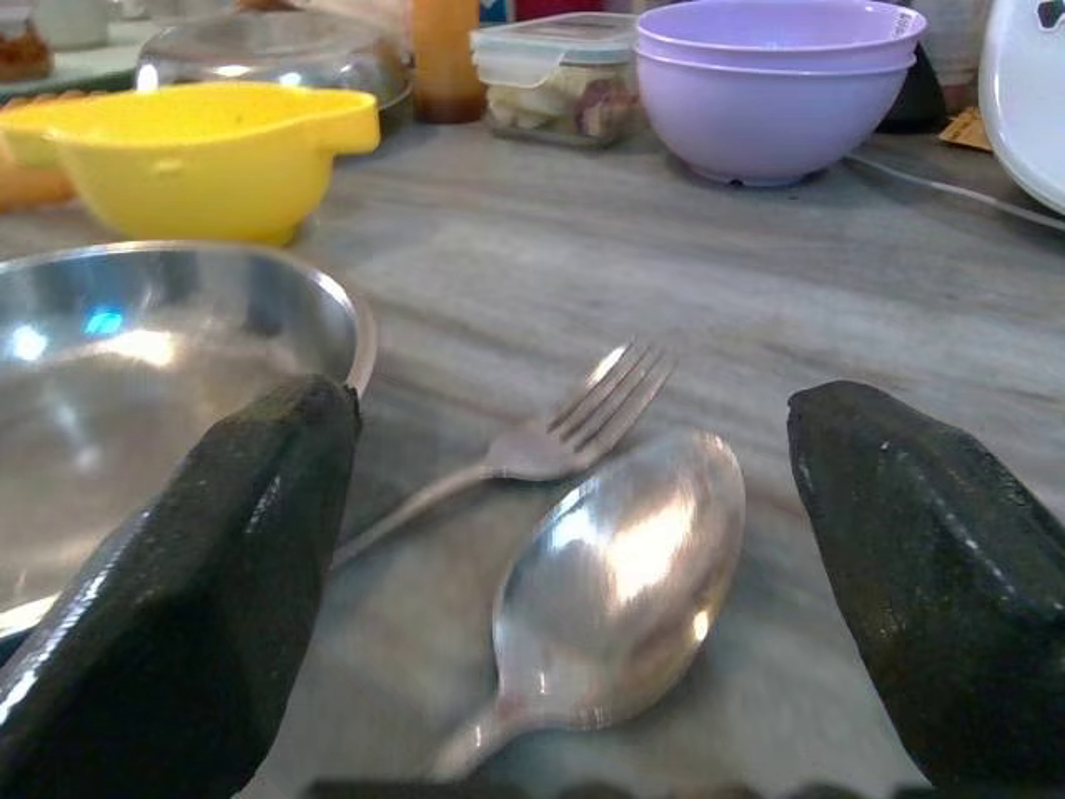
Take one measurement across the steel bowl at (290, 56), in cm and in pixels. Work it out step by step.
Actual span ≈ 15.3 cm
Edges: (147, 43), (406, 67)
Span in the image = √((406 - 147)² + (67 - 43)²) = 260 px
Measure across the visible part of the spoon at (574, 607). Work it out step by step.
Actual span ≈ 4.1 cm
Edges: (510, 573), (685, 667)
Span in the image = √((685 - 510)² + (667 - 573)²) = 199 px
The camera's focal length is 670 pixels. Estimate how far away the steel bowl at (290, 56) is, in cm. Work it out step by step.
Depth = focal length × actual span / span in the image = 670 × 15.3 / 260 = 39.4 cm
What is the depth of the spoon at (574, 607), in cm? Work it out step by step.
Depth = focal length × actual span / span in the image = 670 × 4.1 / 199 = 13.8 cm
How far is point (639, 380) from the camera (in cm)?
20.8
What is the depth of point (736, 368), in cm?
21.6
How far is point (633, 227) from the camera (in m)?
0.318
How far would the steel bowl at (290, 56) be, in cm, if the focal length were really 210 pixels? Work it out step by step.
Depth = focal length × actual span / span in the image = 210 × 15.3 / 260 = 12.4 cm
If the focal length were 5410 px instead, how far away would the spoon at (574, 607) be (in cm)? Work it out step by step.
Depth = focal length × actual span / span in the image = 5410 × 4.1 / 199 = 111.5 cm
